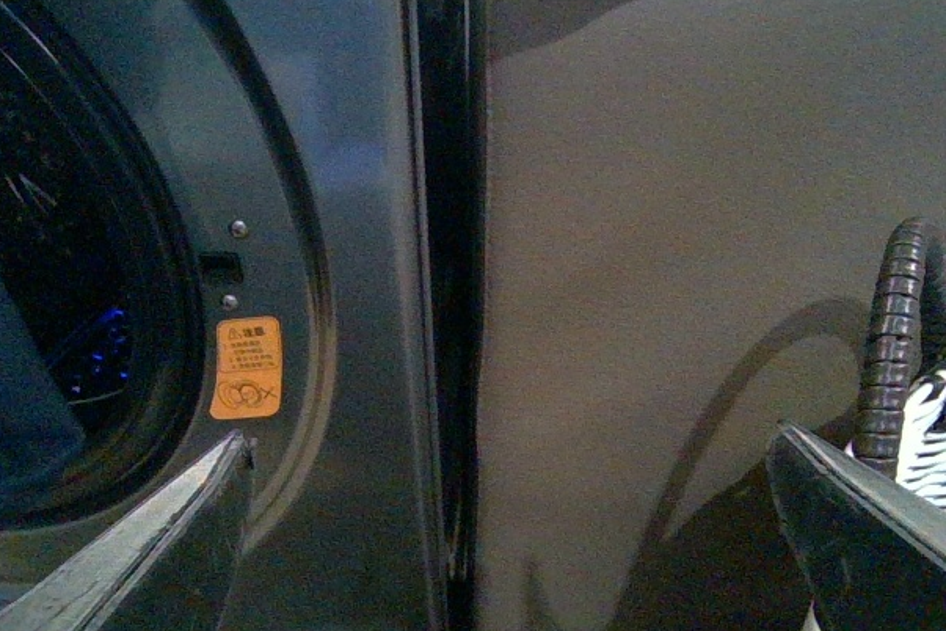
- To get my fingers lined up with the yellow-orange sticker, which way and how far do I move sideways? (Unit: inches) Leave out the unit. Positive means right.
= -4.0
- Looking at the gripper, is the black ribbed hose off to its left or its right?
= right
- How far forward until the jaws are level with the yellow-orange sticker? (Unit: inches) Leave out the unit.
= 6.7
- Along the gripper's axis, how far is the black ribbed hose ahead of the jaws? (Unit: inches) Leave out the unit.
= 2.5
